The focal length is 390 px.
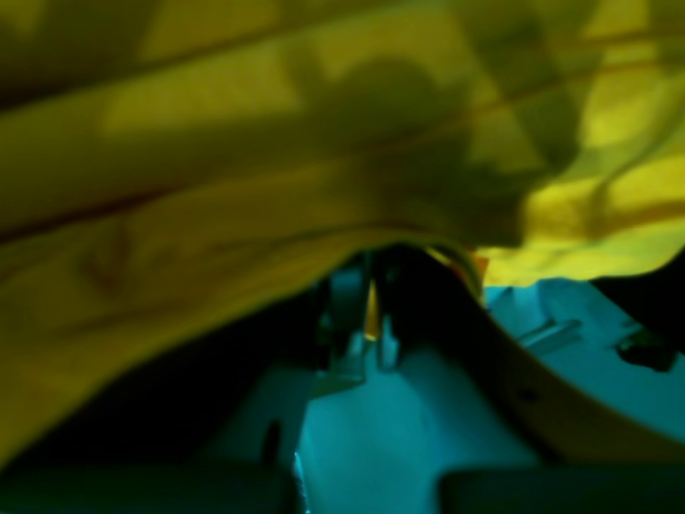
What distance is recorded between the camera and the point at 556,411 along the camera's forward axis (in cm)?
5.3

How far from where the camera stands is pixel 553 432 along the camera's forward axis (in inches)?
1.94

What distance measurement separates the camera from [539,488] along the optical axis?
0.037 m

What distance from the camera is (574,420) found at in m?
0.052

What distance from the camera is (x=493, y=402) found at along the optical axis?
55 mm

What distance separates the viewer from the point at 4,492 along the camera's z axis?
3.8cm

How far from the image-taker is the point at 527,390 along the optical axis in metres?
0.058
